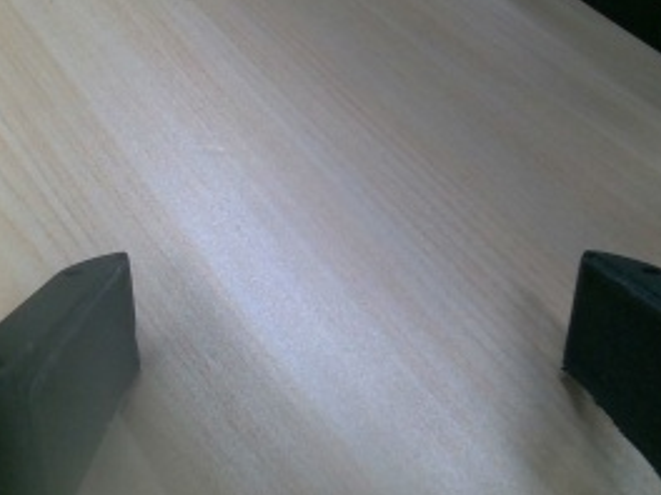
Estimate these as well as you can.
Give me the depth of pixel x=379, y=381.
10.1 centimeters
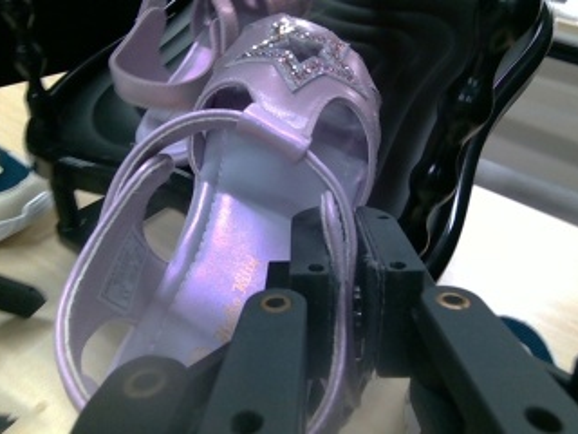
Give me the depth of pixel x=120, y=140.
25.8 centimeters
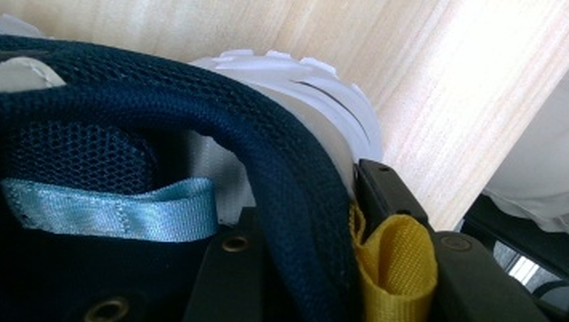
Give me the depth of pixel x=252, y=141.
7.6 centimeters
